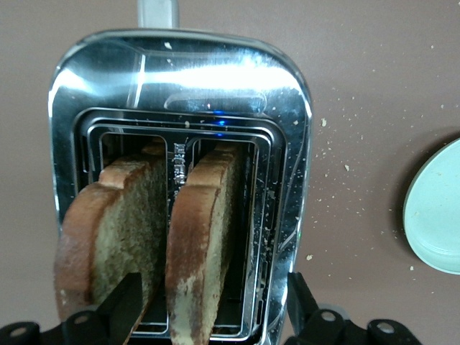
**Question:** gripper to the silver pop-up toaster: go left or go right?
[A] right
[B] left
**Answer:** B

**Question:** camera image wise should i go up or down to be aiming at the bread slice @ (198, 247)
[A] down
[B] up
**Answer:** B

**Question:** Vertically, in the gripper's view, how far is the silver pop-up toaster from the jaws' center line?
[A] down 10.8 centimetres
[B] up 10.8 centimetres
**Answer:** B

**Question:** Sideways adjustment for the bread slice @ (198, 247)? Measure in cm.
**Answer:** left 0.5 centimetres

